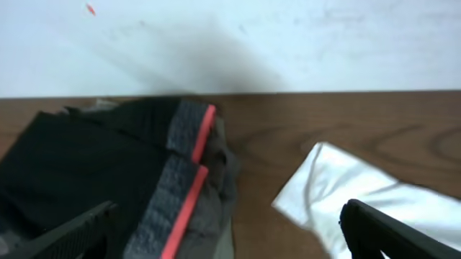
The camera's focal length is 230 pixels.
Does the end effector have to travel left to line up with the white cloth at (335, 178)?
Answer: No.
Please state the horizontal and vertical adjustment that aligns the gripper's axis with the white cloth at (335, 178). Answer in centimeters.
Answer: You'd move 14.8 cm right and 13.7 cm down.
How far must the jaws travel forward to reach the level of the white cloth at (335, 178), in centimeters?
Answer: Looks like 19.8 cm.
